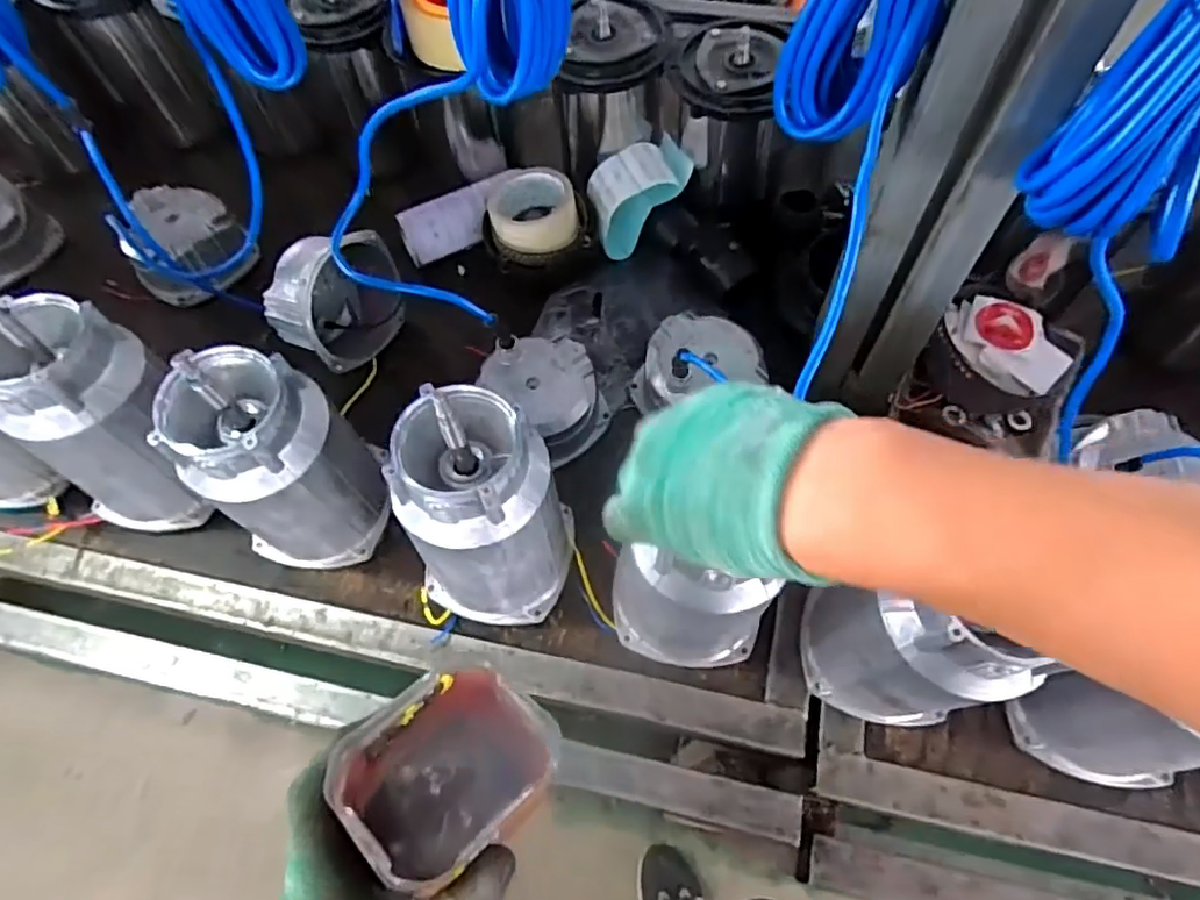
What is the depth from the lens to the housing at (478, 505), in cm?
54.5
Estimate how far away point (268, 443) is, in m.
0.527
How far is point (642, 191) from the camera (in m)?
0.738
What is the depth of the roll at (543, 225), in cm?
73.4
